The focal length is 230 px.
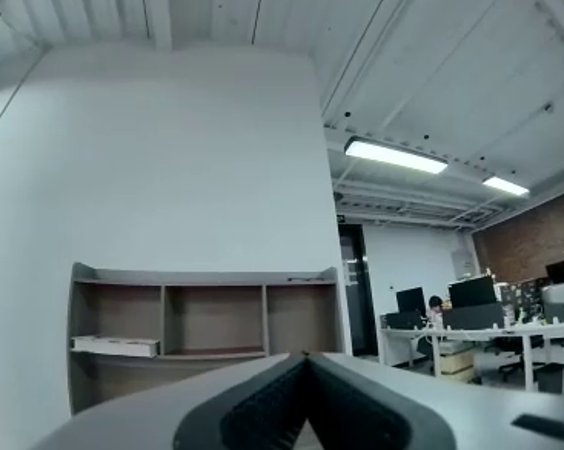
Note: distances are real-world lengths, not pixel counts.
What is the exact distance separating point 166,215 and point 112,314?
427 mm

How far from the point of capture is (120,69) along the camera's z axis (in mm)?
1149

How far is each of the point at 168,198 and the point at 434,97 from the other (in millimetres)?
2468

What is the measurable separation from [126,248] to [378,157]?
2.109 m

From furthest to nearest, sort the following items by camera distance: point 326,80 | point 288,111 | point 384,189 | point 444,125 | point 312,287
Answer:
point 384,189
point 444,125
point 326,80
point 288,111
point 312,287

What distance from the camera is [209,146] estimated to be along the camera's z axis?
1.064m

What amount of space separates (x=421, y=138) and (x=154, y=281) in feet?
9.850

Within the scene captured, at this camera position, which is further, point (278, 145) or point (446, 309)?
point (446, 309)

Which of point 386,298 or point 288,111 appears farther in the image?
point 386,298

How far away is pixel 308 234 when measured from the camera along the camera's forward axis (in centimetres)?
100.3

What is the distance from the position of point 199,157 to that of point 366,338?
13.068ft

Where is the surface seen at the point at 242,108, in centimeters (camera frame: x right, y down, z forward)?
(-22.5, -64.1, 119.8)

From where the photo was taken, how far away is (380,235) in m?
4.361

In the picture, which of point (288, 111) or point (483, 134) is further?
point (483, 134)

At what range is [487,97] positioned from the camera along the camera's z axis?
5.598ft

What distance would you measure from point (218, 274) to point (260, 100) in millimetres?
1014

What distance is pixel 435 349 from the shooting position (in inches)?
96.69

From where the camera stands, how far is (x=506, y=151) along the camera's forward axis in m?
2.404

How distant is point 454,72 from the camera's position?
1557mm

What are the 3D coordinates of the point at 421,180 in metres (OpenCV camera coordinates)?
(2.177, -0.719, 3.219)

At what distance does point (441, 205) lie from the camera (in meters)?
3.619

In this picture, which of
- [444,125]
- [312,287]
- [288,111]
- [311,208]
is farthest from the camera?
[444,125]

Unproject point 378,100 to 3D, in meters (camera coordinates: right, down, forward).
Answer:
(0.921, -1.226, 1.986)
